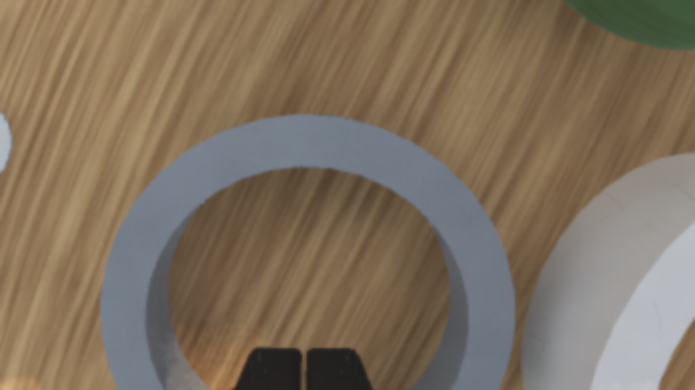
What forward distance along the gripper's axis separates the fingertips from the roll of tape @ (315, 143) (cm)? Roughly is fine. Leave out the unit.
3
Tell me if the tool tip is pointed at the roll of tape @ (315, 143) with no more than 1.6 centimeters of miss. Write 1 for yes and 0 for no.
0
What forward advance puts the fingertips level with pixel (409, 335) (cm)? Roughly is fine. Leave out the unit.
4
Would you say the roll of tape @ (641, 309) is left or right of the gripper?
right
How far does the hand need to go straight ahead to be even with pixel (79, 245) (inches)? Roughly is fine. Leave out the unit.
2
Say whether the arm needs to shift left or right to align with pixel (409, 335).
right
